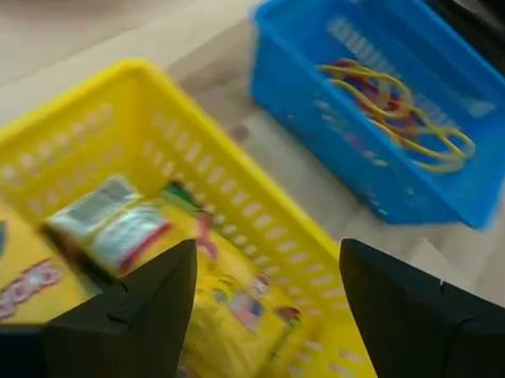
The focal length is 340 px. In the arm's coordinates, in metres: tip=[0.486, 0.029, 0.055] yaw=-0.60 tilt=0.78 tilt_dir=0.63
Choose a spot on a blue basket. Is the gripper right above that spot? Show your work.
Blue basket: at (388, 33)
Where the gripper would land: (239, 268)
Gap right in the picture ≈ 0.104 m
Gap up in the picture ≈ 0.160 m
Picture right, in the arm's axes = (cos(yaw), sin(yaw)) = (cos(-0.60), sin(-0.60)) = (0.825, -0.565)
Picture up, in the arm's axes = (-sin(yaw), cos(yaw)) = (0.565, 0.825)
Move = gap right × picture right + gap up × picture up = 0.104 × (0.825, -0.565) + 0.160 × (0.565, 0.825) = (0.176, 0.073) m
New position = tip + move = (0.486, 0.029) + (0.176, 0.073) = (0.662, 0.102) m
Distance to move = √(0.176² + 0.073²) = 0.191 m
Lined up (within 0.02 m)? 0.191 ≥ 0.02, so no
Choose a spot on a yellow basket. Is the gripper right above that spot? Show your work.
Yellow basket: at (124, 126)
Where the gripper would land: (239, 268)
Gap right in the picture ≈ -0.052 m
Gap up in the picture ≈ 0.060 m
Picture right, in the arm's axes = (cos(yaw), sin(yaw)) = (cos(-0.60), sin(-0.60)) = (0.825, -0.565)
Picture up, in the arm's axes = (-sin(yaw), cos(yaw)) = (0.565, 0.825)
Move = gap right × picture right + gap up × picture up = -0.052 × (0.825, -0.565) + 0.060 × (0.565, 0.825) = (-0.009, 0.079) m
New position = tip + move = (0.486, 0.029) + (-0.009, 0.079) = (0.477, 0.108) m
Distance to move = √((-0.009)² + 0.079²) = 0.080 m
Lined up (within 0.02 m)? 0.080 ≥ 0.02, so no
